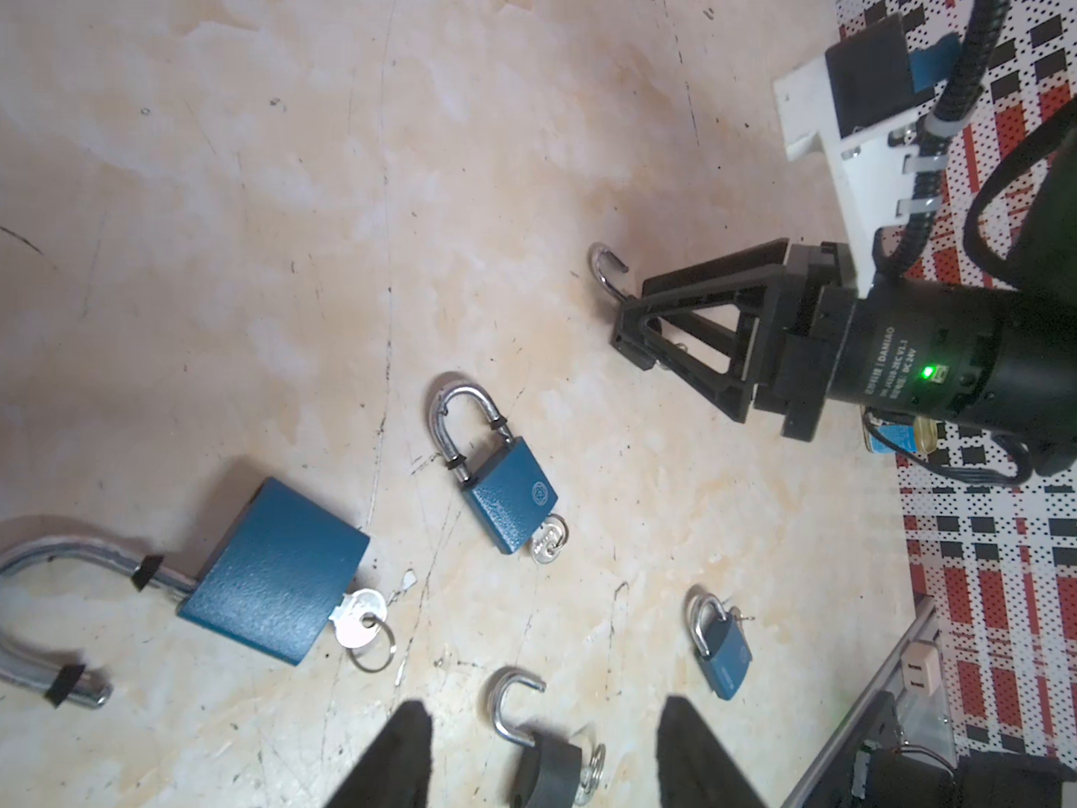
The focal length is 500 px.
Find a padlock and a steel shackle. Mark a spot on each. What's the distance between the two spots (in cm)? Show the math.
Padlock: at (511, 495), depth ≈ 21.9 cm
Steel shackle: at (511, 676), depth ≈ 22.4 cm
Gap in the image plane ≈ 7.6 cm
Depth gap = 22.4 − 21.9 = 0.5 cm
Distance = √(gap in the image plane² + depth gap²) = √(7.6² + 0.5²) = 7.6 cm
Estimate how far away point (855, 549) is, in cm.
49.8
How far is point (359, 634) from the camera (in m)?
0.180
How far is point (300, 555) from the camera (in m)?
0.162
